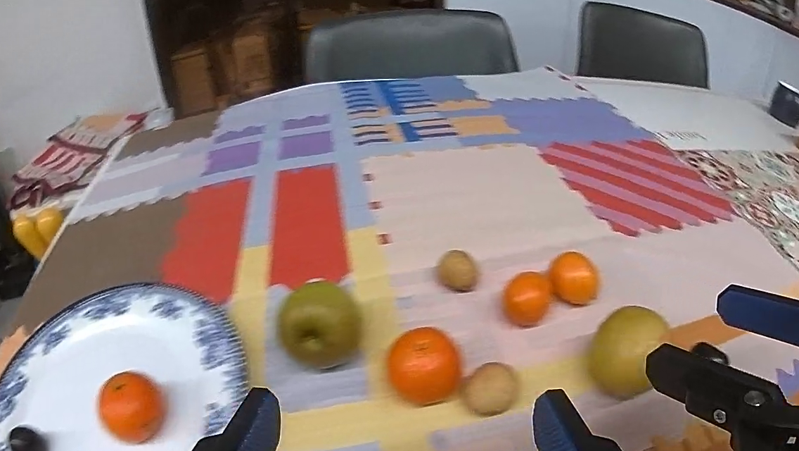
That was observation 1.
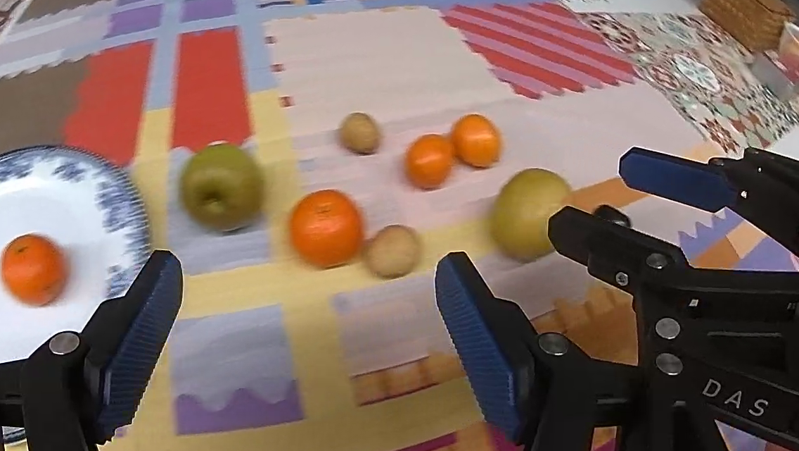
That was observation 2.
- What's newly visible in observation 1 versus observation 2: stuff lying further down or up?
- up
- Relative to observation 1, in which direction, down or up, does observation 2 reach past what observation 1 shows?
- down
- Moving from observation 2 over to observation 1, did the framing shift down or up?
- up
